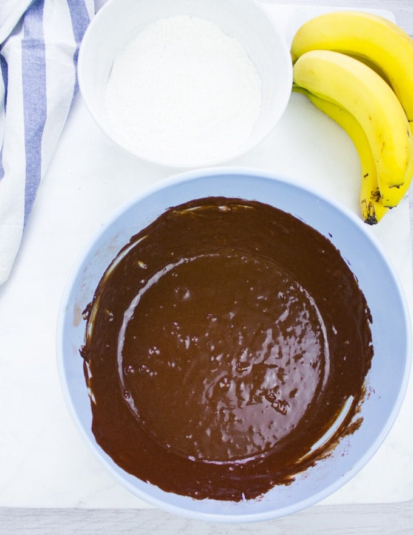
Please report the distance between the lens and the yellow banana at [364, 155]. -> 61 cm.
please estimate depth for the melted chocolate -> 61 cm.
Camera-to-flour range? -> 60 cm.
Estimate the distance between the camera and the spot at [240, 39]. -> 61 cm.
